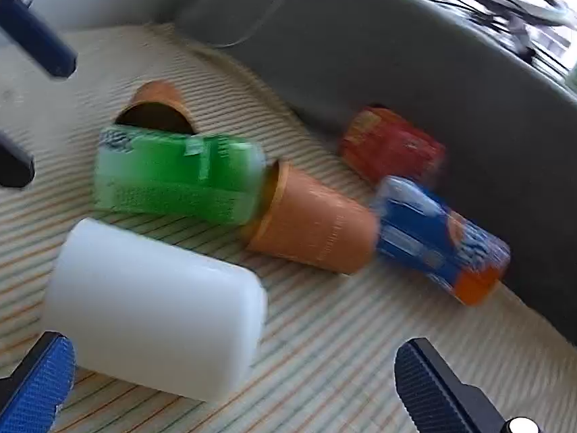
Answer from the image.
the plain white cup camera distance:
16.7 centimeters.
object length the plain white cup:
9.3 centimeters.
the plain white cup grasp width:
6.5 centimeters.
